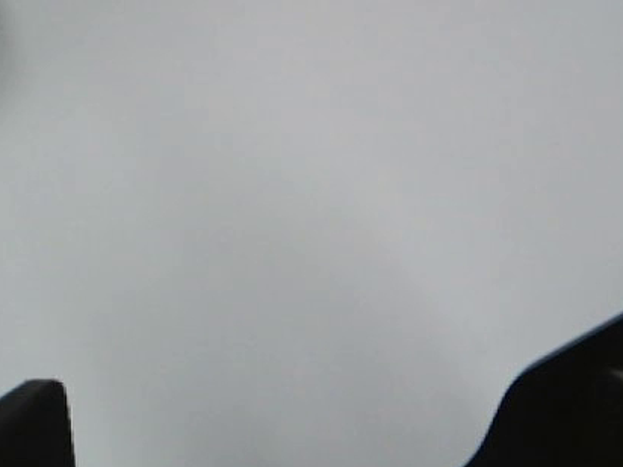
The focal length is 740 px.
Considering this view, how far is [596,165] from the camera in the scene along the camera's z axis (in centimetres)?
38.3

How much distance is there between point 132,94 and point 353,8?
0.136m

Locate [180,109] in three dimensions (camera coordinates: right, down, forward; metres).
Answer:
(-0.072, -0.068, 0.411)

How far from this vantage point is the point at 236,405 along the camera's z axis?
1.118 ft

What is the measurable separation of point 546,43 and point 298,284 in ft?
0.649

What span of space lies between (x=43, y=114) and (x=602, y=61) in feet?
1.012

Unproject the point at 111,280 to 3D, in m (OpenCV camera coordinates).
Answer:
(-0.099, 0.023, 0.371)

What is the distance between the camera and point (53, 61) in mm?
430

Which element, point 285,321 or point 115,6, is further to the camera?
point 115,6

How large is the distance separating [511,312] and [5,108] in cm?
29.2

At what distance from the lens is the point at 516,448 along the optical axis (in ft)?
1.091

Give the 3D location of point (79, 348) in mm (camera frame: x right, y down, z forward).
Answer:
(-110, 54, 357)

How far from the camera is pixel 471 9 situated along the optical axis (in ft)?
1.408

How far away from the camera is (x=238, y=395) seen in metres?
0.343

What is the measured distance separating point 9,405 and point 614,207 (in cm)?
33.1

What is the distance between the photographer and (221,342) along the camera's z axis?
35.4 centimetres

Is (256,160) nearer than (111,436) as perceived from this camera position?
No

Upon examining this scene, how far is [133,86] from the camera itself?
419mm

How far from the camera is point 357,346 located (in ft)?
1.146

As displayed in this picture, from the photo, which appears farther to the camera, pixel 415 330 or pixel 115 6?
pixel 115 6

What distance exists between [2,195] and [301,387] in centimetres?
18.8
